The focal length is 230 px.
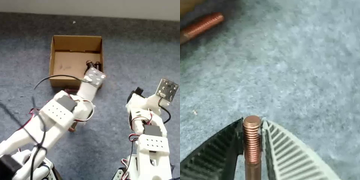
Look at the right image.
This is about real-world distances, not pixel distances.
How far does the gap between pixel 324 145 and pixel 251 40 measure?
96 millimetres

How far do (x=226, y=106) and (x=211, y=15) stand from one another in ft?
0.218

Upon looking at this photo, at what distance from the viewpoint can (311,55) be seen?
166 mm

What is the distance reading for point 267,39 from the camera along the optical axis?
0.164 m

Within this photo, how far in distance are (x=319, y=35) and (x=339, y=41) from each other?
15 millimetres

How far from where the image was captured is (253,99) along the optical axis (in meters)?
0.168

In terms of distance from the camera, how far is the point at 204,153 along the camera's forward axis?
3.79 inches

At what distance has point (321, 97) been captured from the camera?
169 mm

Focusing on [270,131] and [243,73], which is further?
[243,73]

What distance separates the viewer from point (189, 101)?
0.168 metres

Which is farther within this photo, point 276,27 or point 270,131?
point 276,27

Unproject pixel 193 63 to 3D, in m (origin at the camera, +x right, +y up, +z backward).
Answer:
(-0.056, 0.020, -0.165)

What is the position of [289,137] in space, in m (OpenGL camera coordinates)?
(0.009, -0.023, -0.107)

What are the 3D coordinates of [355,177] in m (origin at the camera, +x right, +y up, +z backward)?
(0.065, -0.067, -0.176)

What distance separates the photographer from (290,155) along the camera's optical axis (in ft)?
0.312

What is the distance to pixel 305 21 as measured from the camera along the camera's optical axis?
0.163 meters

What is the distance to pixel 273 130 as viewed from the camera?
11.5 cm

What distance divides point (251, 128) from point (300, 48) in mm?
78

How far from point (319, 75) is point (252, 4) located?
2.78 inches

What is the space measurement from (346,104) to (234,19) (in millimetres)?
102

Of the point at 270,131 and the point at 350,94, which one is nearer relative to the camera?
the point at 270,131
